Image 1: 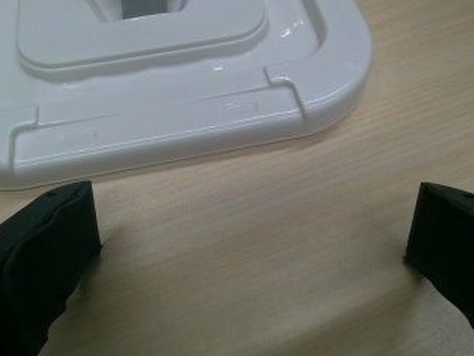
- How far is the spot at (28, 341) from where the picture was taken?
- 5.9 centimeters
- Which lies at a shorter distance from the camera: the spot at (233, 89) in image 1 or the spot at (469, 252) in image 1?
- the spot at (469, 252) in image 1
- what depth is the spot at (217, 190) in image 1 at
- 10.6 centimeters
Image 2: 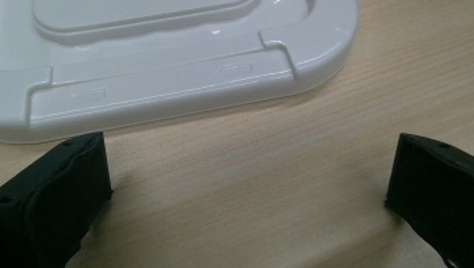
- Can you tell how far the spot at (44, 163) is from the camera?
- 6.8 centimeters
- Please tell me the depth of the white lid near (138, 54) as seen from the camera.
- 11.2 centimeters
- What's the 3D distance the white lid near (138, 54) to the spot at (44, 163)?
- 5.9 centimeters
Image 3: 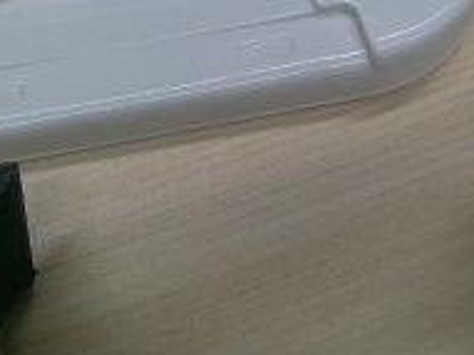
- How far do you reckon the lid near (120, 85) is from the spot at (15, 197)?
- 3.2 centimeters
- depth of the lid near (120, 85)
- 10.4 centimeters
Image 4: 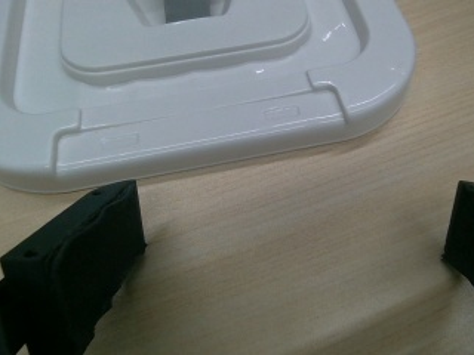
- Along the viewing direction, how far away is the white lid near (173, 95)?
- 11.7 centimeters
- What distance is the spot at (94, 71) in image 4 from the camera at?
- 12.2 centimeters
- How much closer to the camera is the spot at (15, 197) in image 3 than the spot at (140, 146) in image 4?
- 2.3 centimeters
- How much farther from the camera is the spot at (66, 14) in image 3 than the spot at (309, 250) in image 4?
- 2.1 centimeters
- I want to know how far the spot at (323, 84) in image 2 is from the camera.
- 11.9 centimeters
